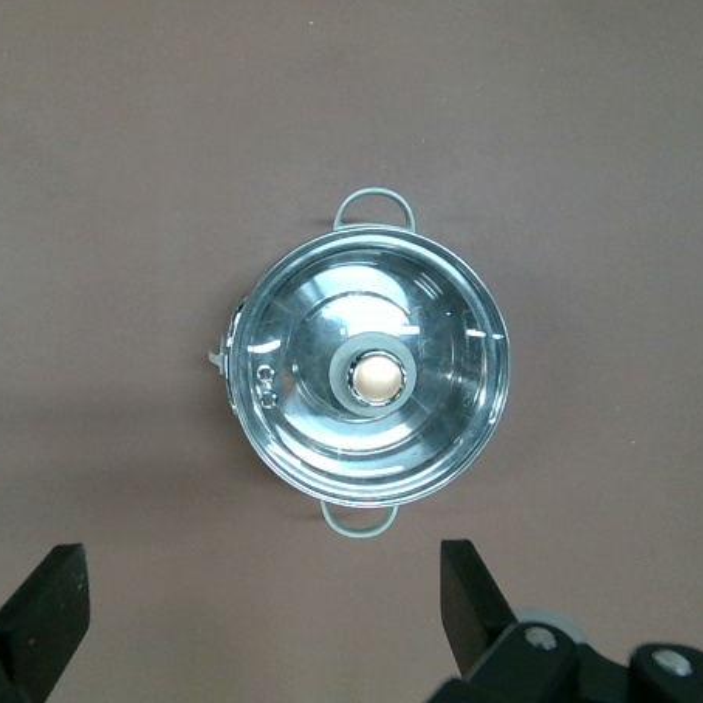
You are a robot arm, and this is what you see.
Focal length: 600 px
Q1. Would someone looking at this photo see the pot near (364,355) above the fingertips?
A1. yes

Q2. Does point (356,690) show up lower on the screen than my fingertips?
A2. yes

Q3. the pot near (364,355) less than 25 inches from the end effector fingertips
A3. yes

